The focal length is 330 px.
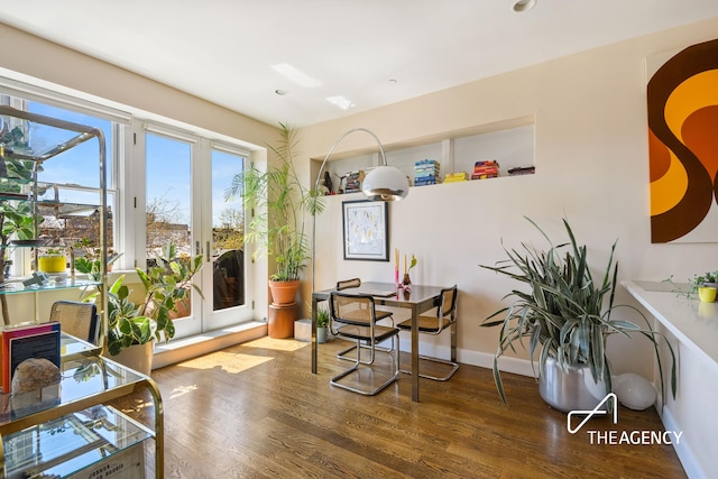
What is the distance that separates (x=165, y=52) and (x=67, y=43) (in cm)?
71

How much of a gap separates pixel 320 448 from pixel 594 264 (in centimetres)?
256

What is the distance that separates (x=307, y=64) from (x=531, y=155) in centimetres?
230

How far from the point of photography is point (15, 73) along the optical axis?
8.14ft

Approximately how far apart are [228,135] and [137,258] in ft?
5.65

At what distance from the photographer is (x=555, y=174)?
2945mm

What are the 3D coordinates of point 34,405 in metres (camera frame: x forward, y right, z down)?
(1.00, -0.97, 0.50)

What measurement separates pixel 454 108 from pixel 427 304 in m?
2.01

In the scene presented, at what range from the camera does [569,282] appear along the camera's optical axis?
2.54m

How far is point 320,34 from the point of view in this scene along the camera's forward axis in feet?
8.44

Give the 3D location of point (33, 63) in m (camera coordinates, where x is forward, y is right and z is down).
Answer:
(2.54, -2.48, -1.34)

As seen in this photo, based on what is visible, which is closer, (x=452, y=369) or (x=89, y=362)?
(x=89, y=362)

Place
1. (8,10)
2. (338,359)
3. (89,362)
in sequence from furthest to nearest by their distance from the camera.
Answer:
(338,359) > (8,10) > (89,362)

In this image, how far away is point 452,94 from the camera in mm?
3434

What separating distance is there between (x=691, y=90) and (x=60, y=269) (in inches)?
163

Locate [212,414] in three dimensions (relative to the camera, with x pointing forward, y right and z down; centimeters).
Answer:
(244, -107, 128)

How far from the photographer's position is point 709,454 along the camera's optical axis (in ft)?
5.16

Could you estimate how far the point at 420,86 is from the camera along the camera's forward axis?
343 cm

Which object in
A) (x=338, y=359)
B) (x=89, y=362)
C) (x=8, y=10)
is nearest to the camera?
(x=89, y=362)

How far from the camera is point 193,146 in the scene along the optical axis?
13.0 feet

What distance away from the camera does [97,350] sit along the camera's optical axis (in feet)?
4.74

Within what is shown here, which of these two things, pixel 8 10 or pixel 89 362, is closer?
pixel 89 362

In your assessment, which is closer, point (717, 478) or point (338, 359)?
point (717, 478)
